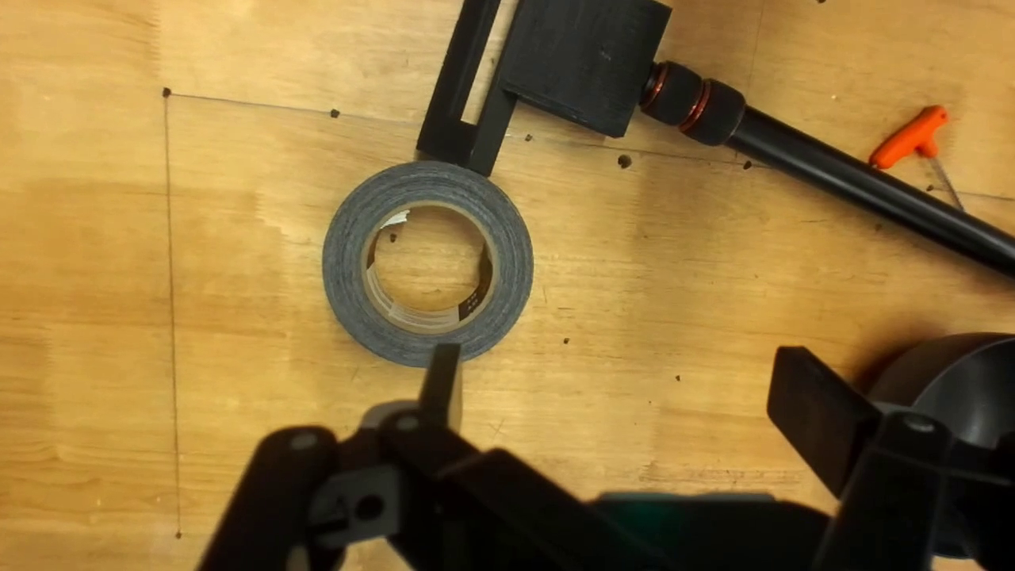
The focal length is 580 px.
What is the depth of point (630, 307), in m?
0.42
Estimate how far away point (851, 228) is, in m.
0.43
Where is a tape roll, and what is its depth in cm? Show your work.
Pixel: (396, 330)
Opposite edges: (325, 281), (531, 244)
Apparent size = sqrt((531 - 325)**2 + (281 - 244)**2) = 209 px
True size ~ 12.6 cm
Depth = focal length * true size / apparent size = 580 * 12.6 / 209 = 35.0 cm
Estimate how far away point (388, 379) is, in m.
0.41
